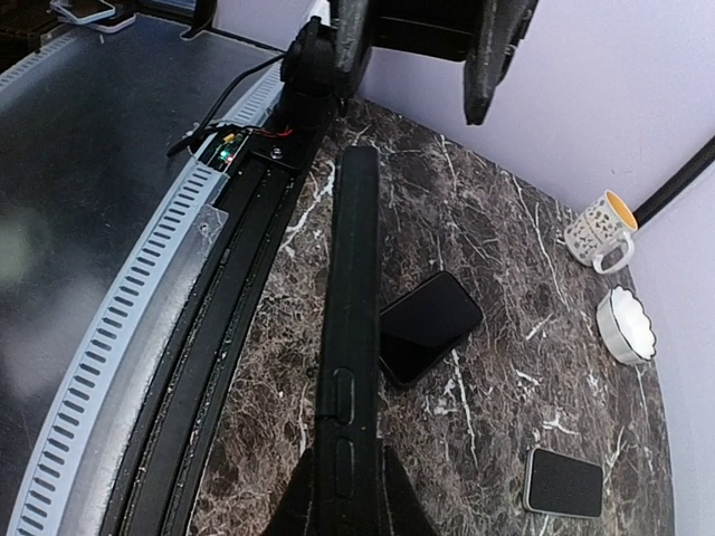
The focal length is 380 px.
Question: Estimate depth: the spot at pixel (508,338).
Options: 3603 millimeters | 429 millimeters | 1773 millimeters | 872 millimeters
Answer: 429 millimeters

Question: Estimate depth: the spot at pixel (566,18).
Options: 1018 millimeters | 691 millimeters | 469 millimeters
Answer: 469 millimeters

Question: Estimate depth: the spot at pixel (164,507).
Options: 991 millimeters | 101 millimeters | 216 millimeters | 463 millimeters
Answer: 216 millimeters

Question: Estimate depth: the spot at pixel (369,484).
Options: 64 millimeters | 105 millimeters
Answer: 64 millimeters

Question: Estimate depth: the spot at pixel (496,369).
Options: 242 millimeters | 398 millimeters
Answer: 398 millimeters

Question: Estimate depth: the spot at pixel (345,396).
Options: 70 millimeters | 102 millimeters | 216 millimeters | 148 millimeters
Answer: 70 millimeters

